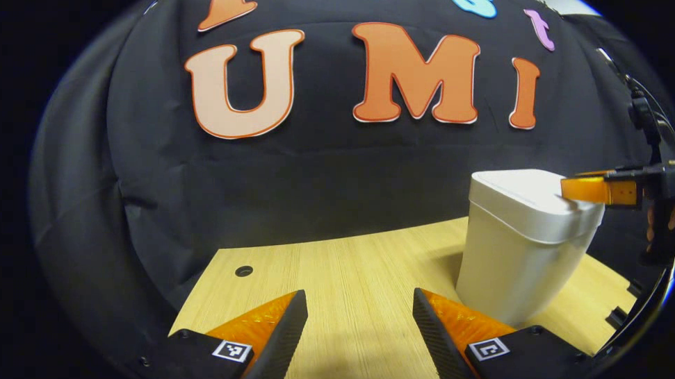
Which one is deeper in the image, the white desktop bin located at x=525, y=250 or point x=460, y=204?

Point x=460, y=204

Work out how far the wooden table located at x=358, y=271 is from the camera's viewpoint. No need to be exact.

20 inches

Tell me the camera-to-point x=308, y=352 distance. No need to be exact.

12 inches

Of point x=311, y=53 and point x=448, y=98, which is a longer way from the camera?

Point x=448, y=98

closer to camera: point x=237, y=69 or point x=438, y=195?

Point x=237, y=69

